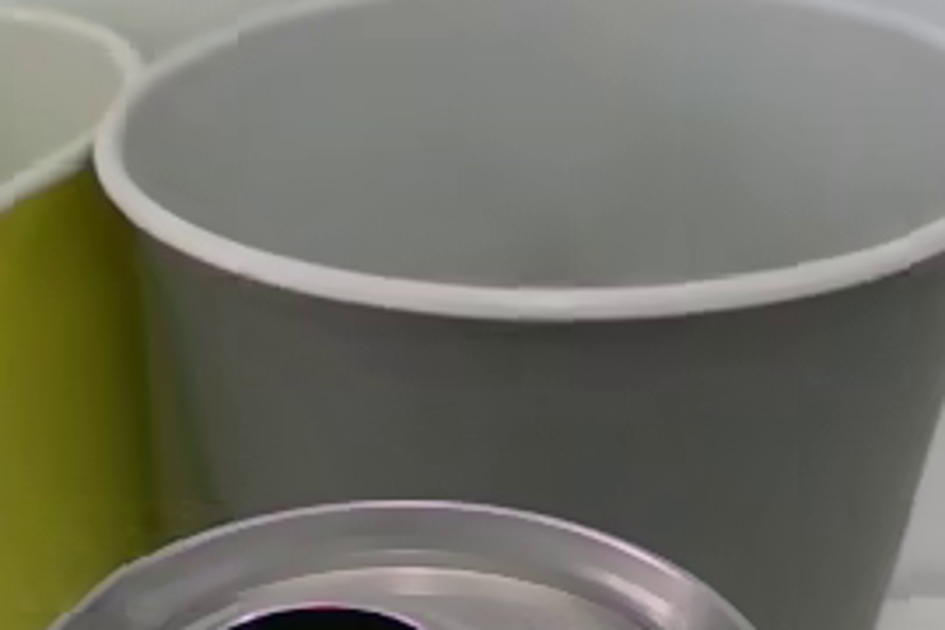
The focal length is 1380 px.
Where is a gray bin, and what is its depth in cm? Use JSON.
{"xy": [740, 292], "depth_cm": 22.8}
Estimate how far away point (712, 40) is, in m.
0.383
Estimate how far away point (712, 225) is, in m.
0.403
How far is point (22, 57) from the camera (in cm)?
40.4
